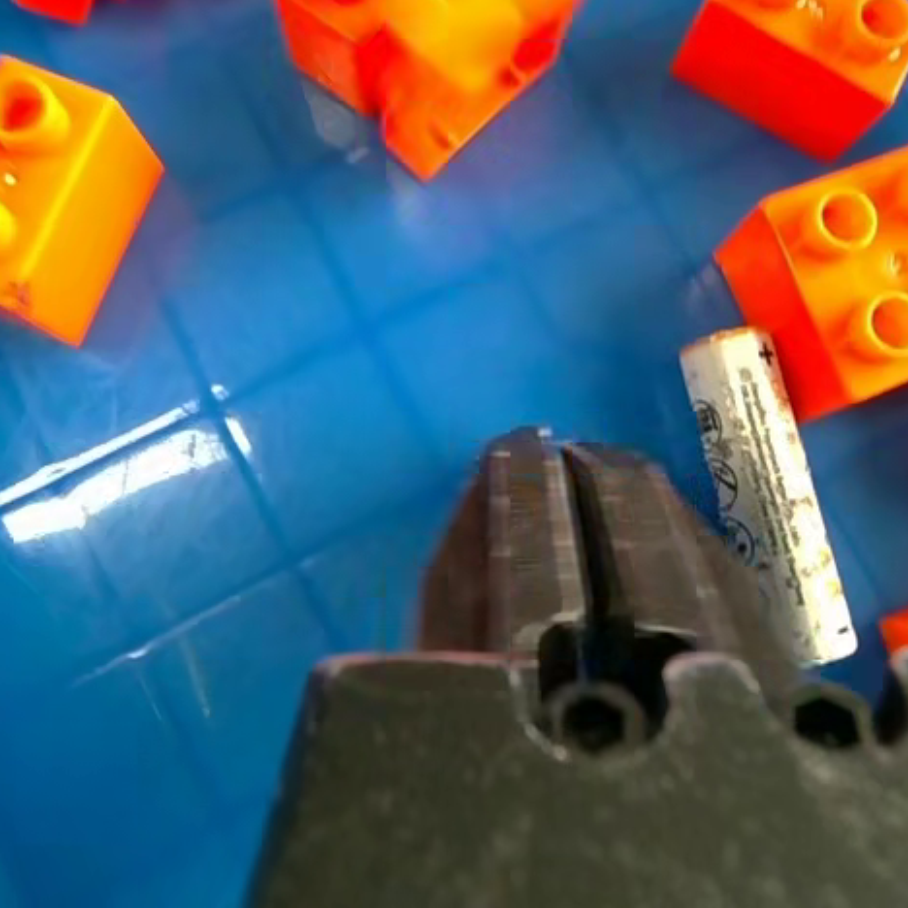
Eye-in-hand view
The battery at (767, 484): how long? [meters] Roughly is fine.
Approx. 0.05 m.

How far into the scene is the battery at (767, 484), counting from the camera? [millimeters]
Approx. 108 mm.

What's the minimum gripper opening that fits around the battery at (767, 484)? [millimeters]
Approx. 14 mm.

